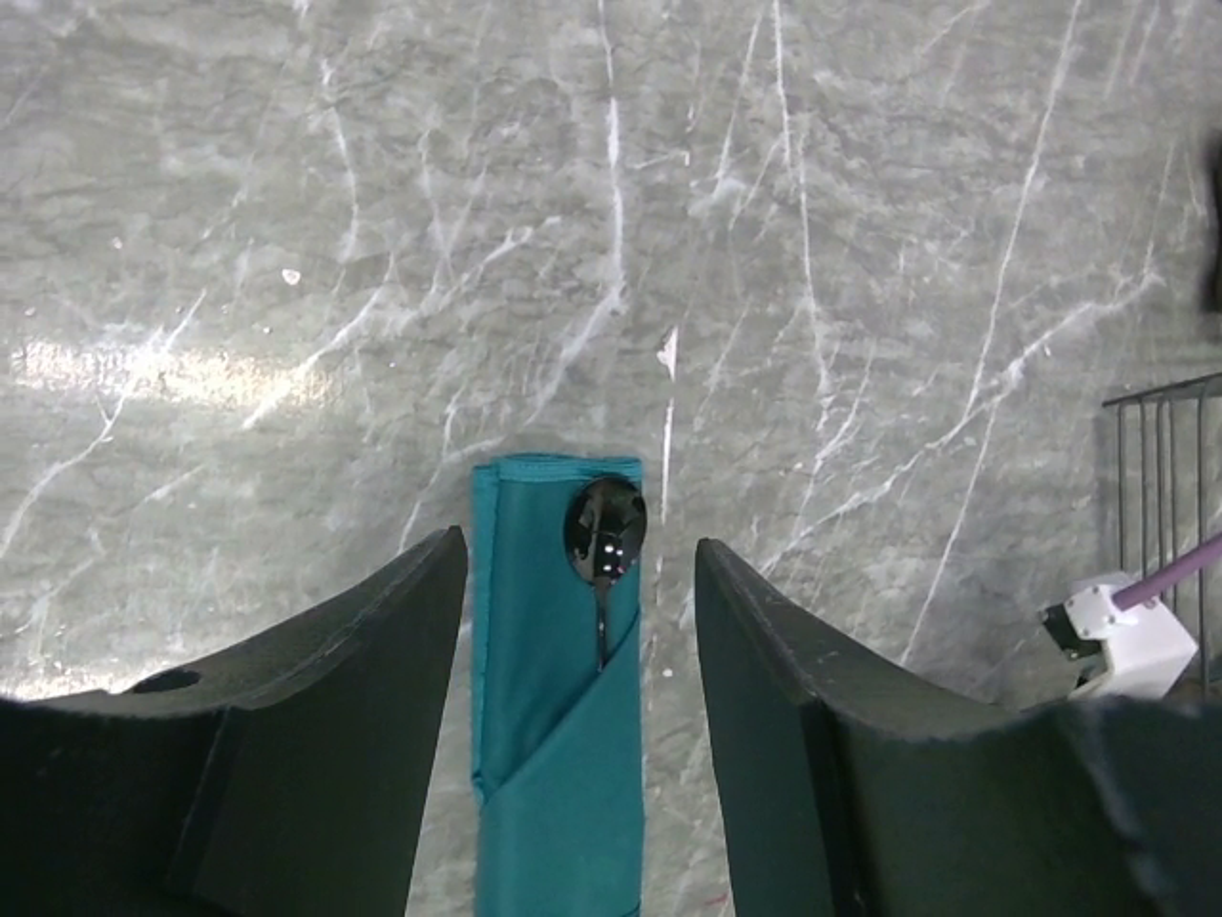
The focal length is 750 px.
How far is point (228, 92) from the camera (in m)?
0.304
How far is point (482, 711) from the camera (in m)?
0.339
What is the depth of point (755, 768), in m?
0.088
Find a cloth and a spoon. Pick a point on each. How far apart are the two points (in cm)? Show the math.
Cloth: pixel (554, 721), depth ≈ 34.0 cm
Spoon: pixel (604, 520), depth ≈ 34.0 cm
Gap across the image ≈ 9.4 cm
Depth gap = 34.0 - 34.0 = 0.0 cm
Straight-line distance = √(gap across the image² + depth gap²) = √(9.4² + 0.0²) = 9.4 cm
